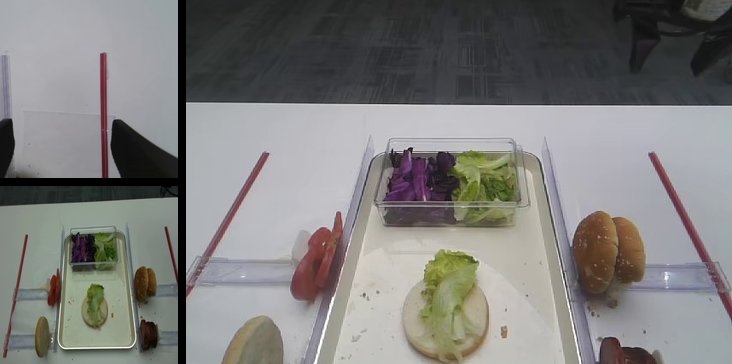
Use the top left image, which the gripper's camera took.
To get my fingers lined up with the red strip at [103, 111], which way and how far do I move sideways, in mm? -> 70 millimeters to the right, roughly.
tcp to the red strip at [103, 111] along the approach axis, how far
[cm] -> It's 16.7 centimeters.
